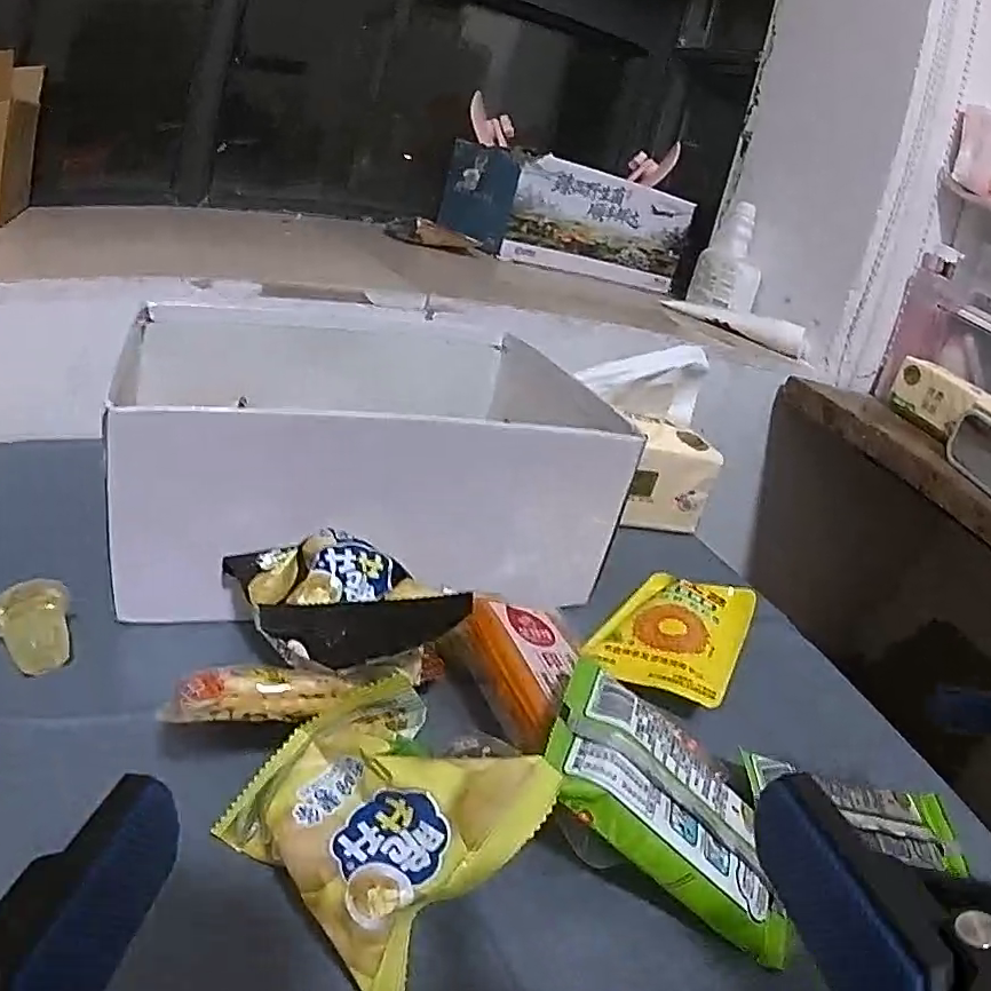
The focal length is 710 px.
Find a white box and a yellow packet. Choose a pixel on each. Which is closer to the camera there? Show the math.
White box: pixel (436, 441), depth ≈ 34.1 cm
Yellow packet: pixel (678, 637), depth ≈ 40.3 cm
Comparison: 34.1 < 40.3
Closer to the camera: white box
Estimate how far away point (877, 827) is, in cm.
29.7
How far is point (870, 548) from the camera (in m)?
1.11
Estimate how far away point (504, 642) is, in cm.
32.2
